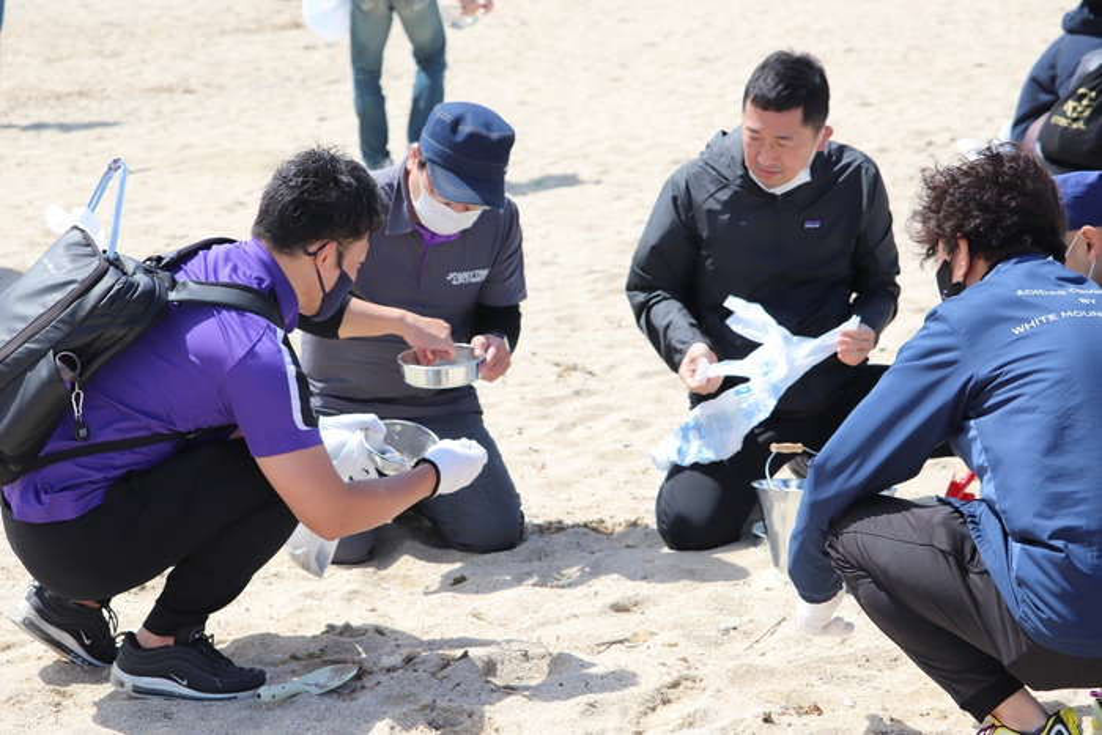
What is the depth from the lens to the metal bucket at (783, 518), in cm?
331.8
